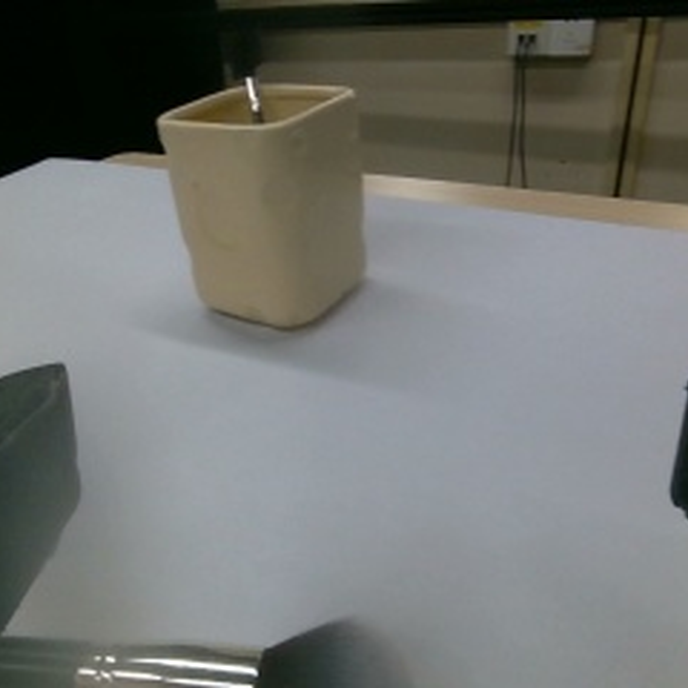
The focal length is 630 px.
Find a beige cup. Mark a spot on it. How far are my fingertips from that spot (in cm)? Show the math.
Where the fingertips would meet: at (366, 378), depth ≈ 11.2 cm
Beige cup: at (265, 179), depth ≈ 28.1 cm
Forward = object depth − fingertip depth = 28.1 − 11.2 = 16.9 cm
Right of the fingertips ≈ -3.2 cm
Down from the fingertips ≈ -8.0 cm
Straight-line distance = √(forward² + right² + down²) = √(16.9² + (-3.2)² + (-8.0)²) = 19.0 cm
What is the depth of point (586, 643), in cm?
17.4
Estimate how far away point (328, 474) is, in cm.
24.1
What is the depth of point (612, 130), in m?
1.36
